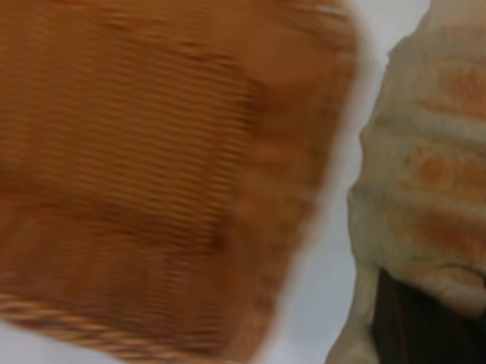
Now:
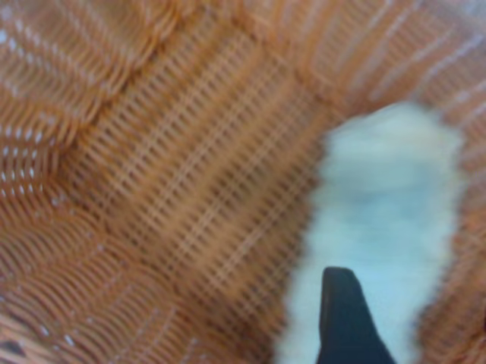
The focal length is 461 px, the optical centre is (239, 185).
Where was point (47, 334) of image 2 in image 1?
out of view
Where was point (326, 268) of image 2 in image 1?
on the gripper
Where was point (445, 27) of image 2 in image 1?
out of view
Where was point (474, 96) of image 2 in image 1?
out of view
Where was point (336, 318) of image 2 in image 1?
on the gripper
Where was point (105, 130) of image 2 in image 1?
out of view
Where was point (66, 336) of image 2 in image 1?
out of view
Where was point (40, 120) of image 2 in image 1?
out of view
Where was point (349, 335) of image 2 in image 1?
on the gripper
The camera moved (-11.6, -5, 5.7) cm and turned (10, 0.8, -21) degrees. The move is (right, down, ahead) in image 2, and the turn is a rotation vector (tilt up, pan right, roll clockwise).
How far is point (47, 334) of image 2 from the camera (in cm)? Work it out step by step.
In image 1: out of view, so can't triangulate
Depth ≈ 16.5 cm
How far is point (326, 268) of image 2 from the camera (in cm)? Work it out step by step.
In image 1: it moves with the camera, so can't triangulate
Depth ≈ 12.1 cm
